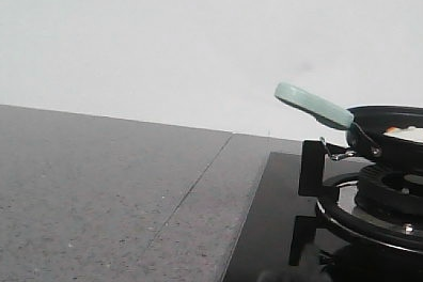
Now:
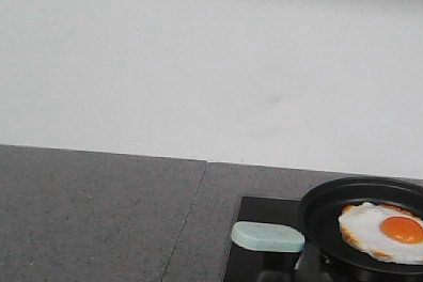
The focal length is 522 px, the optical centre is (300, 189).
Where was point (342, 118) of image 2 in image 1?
[376, 88]
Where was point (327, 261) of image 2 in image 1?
[376, 153]
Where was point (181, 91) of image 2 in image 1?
[212, 55]
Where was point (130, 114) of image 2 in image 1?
[159, 79]
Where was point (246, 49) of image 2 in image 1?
[281, 11]
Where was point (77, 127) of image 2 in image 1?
[103, 92]
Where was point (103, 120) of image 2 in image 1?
[130, 85]
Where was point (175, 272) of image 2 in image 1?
[201, 195]
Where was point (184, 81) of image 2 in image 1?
[216, 44]
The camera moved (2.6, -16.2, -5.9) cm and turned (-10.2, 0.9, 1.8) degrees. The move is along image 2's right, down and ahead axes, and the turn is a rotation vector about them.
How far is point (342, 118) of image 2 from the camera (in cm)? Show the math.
Match in image 1: (376, 88)
Lens distortion: small
Corrected for the turn = (376, 88) rotated by (10.2, -0.9, -1.8) degrees = (367, -15)
Disparity in y = -15 - 118 = -133 px
Pixels from centre = -15 - 189 = -204 px
Depth = (focal length * move down - pixels from centre * move ahead) / disparity = (522 * (-16.2) - (-204) * (-5.9)) / (-133) = (-8456.4 - 1203.6) / (-133) = -9660 / (-133) = 72.6 cm
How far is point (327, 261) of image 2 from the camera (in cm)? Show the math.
Match in image 1: (376, 153)
Lens distortion: small
Corrected for the turn = (376, 153) rotated by (10.2, -0.9, -1.8) degrees = (367, 55)
Disparity in y = 55 - 261 = -206 px
Pixels from centre = 55 - 189 = -134 px
Depth = (focal length * move down - pixels from centre * move ahead) / disparity = (522 * (-16.2) - (-134) * (-5.9)) / (-206) = (-8456.4 - 790.6) / (-206) = -9247 / (-206) = 44.9 cm
